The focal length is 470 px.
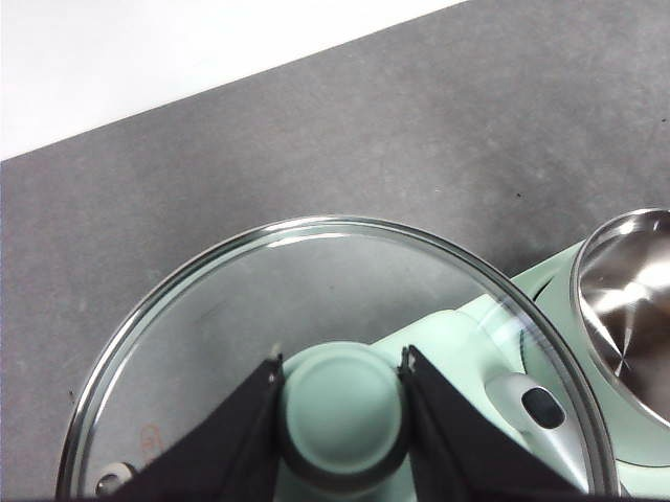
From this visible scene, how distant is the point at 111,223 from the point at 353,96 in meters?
0.299

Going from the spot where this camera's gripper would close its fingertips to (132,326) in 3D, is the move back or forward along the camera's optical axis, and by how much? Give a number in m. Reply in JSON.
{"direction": "forward", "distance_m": 0.024}

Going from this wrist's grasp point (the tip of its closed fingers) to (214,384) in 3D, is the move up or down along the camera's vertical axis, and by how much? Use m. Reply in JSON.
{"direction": "down", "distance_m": 0.071}

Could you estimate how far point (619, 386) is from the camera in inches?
10.53

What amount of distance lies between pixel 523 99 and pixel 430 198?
0.189 metres

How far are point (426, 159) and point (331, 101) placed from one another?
0.436 feet

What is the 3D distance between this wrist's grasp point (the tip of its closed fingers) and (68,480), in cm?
8.3

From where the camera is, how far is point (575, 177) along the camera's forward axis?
0.515 metres

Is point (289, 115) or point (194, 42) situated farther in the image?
point (289, 115)

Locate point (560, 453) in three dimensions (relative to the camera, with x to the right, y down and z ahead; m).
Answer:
(0.117, 0.109, 0.258)

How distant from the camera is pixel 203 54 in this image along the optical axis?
1.670 feet

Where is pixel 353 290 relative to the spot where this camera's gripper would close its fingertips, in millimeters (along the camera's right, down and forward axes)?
(8, 4, 284)

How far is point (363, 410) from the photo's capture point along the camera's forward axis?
101 mm

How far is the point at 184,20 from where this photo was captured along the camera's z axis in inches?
18.20

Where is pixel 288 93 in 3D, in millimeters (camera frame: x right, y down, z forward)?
(-64, -185, 558)

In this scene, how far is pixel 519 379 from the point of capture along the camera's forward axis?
291mm

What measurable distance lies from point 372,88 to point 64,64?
31.9 centimetres

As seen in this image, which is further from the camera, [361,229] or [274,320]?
[274,320]

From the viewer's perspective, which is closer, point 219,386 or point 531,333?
point 531,333

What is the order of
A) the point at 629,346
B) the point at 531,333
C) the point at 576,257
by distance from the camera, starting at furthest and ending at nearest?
the point at 629,346, the point at 576,257, the point at 531,333

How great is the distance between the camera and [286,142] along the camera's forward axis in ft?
1.715

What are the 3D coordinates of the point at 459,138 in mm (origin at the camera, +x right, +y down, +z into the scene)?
(130, -127, 535)

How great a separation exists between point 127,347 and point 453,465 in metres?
0.107

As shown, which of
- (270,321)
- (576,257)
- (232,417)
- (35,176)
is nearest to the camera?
(232,417)

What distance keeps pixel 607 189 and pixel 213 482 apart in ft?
1.775

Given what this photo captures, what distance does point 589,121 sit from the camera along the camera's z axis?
55.4 centimetres

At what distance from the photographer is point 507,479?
0.069 meters
